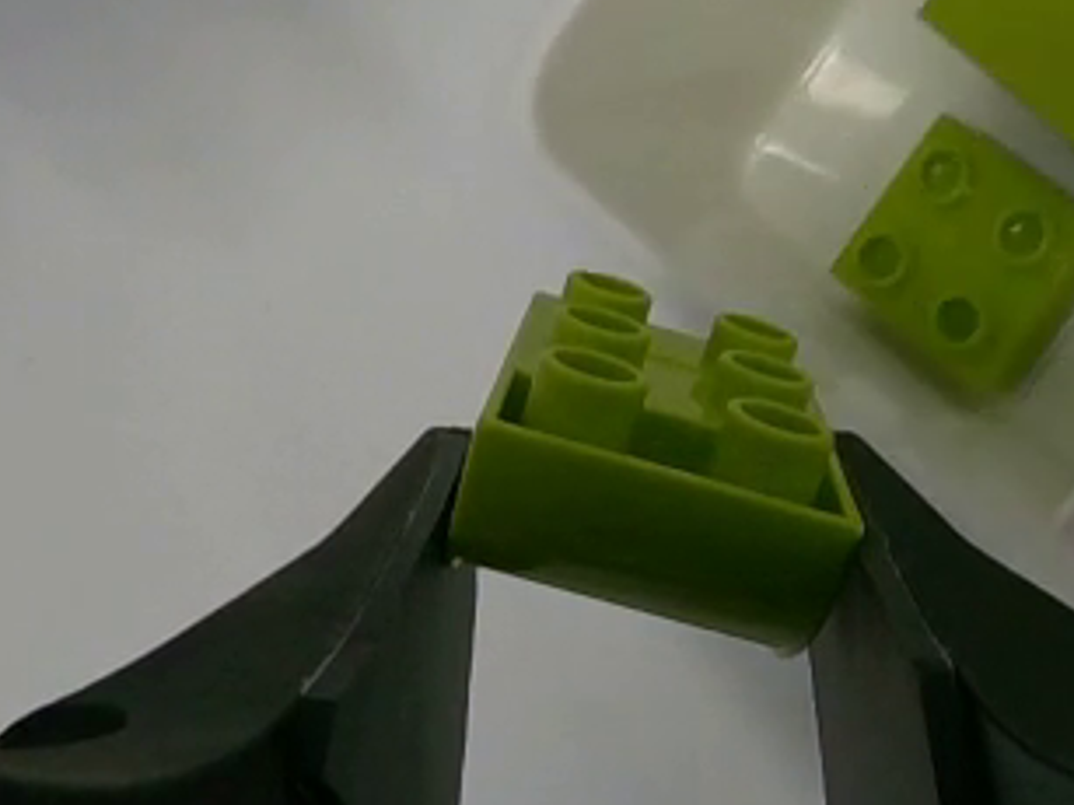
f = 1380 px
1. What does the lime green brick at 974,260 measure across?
3.4 centimeters.
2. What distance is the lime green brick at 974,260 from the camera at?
21.0 centimeters.
